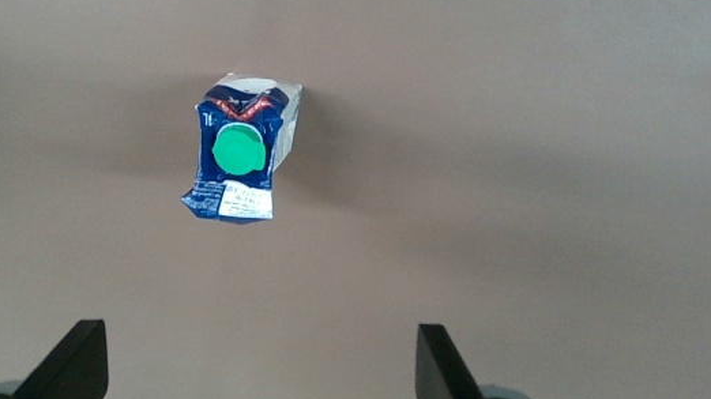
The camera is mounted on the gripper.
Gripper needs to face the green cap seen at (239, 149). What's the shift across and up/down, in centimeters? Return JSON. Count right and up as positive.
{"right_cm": -2.6, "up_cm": 3.8}
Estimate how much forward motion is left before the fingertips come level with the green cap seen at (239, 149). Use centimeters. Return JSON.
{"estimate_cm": 16.7}
